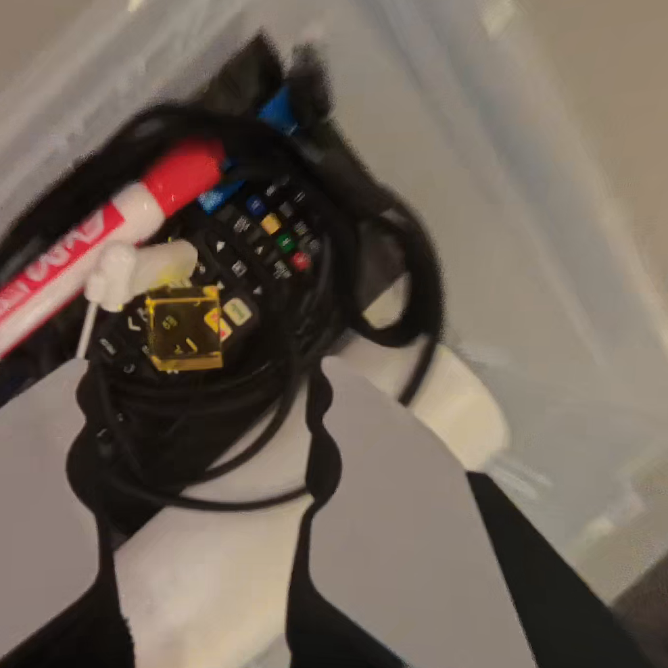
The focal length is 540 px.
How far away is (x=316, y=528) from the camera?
0.08 metres

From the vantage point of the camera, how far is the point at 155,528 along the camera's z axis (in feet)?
0.67

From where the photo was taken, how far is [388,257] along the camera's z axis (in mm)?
259

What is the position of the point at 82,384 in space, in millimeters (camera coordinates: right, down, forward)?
(-52, 10, 103)

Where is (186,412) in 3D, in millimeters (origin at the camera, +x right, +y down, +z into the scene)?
(-57, 30, 199)

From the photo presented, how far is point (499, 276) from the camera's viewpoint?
0.23 metres

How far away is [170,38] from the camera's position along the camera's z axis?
153 millimetres

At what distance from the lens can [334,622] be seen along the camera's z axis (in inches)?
2.59

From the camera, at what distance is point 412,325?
205 millimetres

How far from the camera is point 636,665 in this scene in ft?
0.22

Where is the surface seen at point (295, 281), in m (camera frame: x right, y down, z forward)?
(-0.017, -0.020, 0.221)

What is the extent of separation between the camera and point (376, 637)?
64 millimetres
